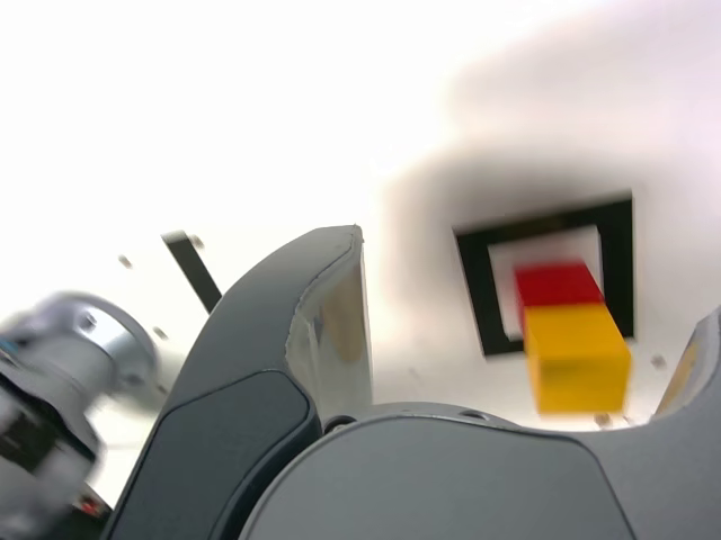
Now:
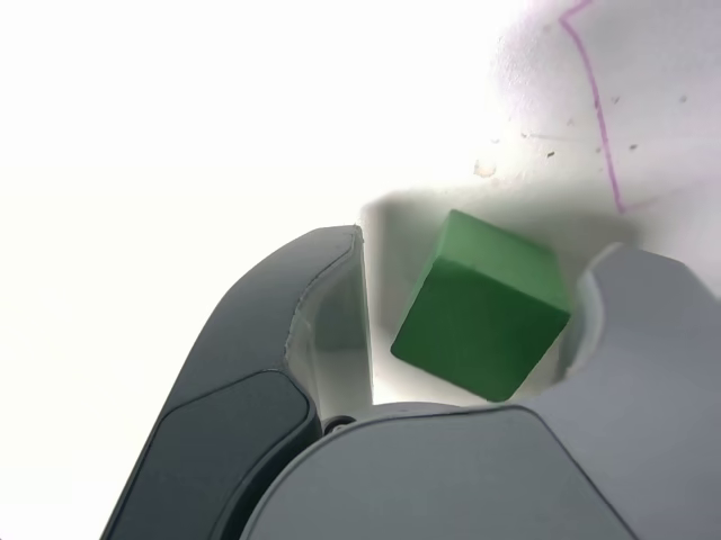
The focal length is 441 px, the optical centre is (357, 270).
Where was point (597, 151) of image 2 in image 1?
out of view
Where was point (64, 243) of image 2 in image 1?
out of view
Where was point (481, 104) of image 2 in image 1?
out of view
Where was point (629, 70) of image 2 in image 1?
out of view
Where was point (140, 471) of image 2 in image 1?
on the gripper
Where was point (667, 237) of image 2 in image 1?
out of view
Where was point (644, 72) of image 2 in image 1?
out of view
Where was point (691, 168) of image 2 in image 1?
out of view
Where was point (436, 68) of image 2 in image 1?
out of view
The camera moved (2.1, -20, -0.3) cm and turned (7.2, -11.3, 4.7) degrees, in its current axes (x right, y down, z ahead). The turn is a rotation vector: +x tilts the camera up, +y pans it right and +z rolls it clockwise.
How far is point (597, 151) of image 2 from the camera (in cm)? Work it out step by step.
Same point in image 1: out of view, so can't triangulate
Estimated depth: about 12.8 cm
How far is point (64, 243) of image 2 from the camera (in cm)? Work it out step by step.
Same point in image 1: out of view, so can't triangulate
Estimated depth: about 21.1 cm
